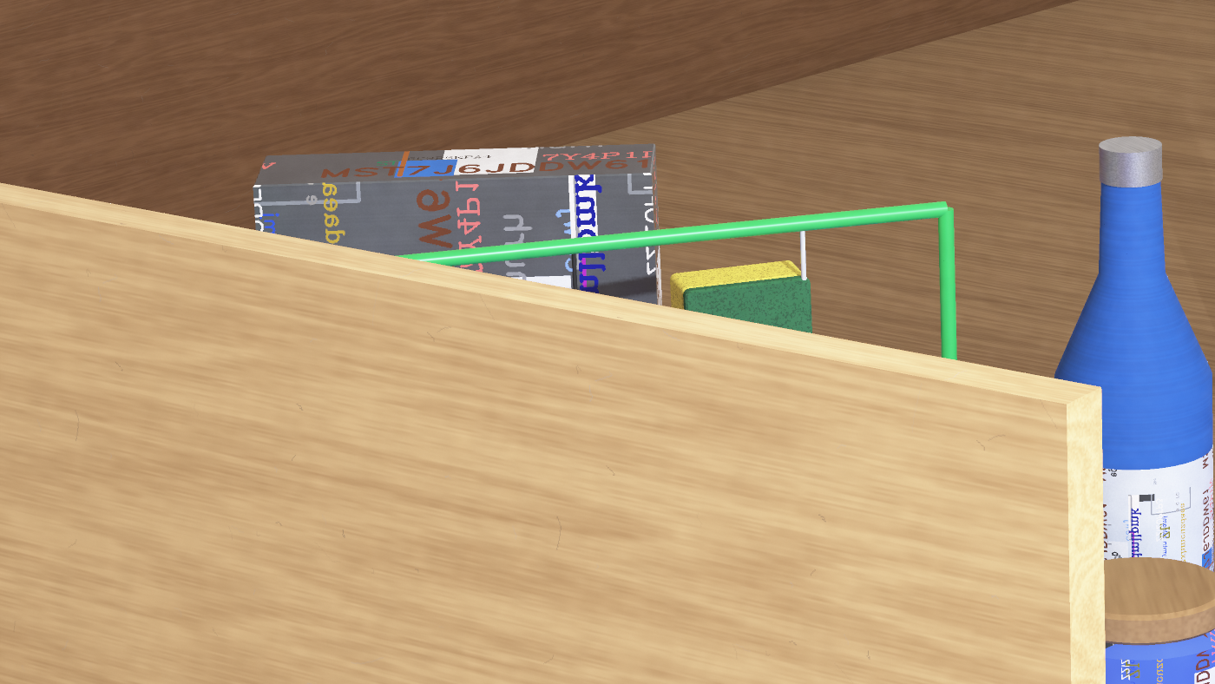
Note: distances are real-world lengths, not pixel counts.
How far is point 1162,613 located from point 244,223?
3955mm

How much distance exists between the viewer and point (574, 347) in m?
1.66

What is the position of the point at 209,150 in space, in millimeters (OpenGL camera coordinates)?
(-489, 235, -6111)

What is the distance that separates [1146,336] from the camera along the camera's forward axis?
2.37m

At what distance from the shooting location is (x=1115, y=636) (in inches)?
90.25

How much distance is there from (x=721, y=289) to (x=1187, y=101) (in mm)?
4318

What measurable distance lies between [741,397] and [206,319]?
23.8 centimetres

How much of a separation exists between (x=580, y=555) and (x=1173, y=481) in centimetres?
75.4

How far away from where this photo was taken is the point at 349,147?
6.26 m

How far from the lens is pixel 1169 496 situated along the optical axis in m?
2.39

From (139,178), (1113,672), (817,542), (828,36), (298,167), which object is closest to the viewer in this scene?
(817,542)

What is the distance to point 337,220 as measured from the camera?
2430 millimetres

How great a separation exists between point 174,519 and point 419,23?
452.4cm

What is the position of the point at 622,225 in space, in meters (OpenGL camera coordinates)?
(0.007, 0.057, -2.425)

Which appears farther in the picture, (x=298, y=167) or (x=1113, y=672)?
(x=298, y=167)

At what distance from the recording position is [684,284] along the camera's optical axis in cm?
235.0

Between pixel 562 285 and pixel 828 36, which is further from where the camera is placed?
pixel 828 36

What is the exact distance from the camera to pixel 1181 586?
7.619 ft

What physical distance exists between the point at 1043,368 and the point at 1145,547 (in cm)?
313.7

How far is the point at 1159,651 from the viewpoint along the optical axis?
2291 mm

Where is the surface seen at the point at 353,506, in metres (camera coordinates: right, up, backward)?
(-0.089, -0.058, -1.748)

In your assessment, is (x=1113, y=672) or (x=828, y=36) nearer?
(x=1113, y=672)

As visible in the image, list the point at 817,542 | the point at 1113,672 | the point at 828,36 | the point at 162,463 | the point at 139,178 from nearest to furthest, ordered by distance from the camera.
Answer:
the point at 817,542, the point at 162,463, the point at 1113,672, the point at 139,178, the point at 828,36
